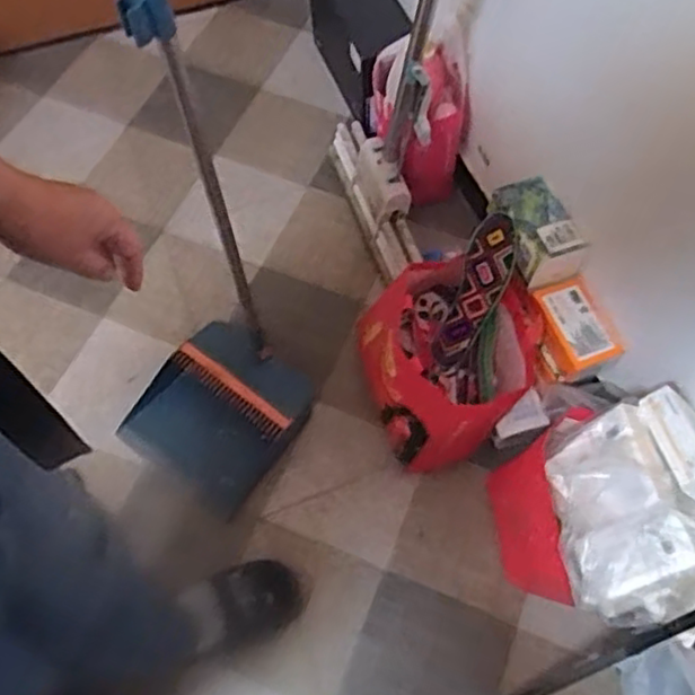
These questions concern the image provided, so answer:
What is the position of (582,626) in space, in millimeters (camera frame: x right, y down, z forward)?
(352, 415, 1160)

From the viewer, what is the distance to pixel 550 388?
120.3cm

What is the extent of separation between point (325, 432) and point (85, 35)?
3.558ft

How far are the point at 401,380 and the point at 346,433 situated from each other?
200 mm

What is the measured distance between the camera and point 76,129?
1.67 m

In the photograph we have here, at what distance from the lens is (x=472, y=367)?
1.23m

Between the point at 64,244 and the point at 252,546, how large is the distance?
805 mm

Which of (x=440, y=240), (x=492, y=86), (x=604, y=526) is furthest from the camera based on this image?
(x=440, y=240)

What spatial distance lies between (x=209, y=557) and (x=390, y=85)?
2.821 ft

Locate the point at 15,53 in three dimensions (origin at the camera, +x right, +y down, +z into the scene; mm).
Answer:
(-732, -649, 1670)

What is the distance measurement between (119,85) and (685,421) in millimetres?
1375

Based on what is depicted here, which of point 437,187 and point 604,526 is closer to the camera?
point 604,526

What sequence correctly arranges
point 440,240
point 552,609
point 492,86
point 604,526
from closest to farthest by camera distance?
point 604,526
point 552,609
point 492,86
point 440,240

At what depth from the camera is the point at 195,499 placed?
127.8cm

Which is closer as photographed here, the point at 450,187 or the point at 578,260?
the point at 578,260

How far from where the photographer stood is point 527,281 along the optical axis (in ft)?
3.97

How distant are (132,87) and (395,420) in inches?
40.78

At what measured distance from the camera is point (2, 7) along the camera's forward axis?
1.60 m

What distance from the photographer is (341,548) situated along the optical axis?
1.23 m

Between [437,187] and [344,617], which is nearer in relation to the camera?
[344,617]

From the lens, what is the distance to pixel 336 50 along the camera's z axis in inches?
67.66

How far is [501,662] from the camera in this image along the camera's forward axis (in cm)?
113.0

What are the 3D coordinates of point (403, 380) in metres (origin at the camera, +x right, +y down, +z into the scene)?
(0.084, 0.048, 1.133)
